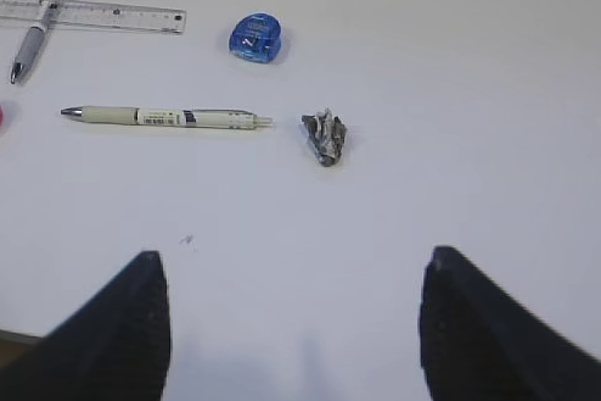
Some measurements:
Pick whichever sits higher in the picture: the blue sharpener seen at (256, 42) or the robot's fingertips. the blue sharpener seen at (256, 42)
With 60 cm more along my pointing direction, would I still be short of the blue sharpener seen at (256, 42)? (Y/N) N
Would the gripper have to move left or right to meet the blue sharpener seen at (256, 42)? left
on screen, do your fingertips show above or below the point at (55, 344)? above
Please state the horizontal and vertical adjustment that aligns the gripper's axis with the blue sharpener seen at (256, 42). left by 2.1 cm, then down by 4.7 cm
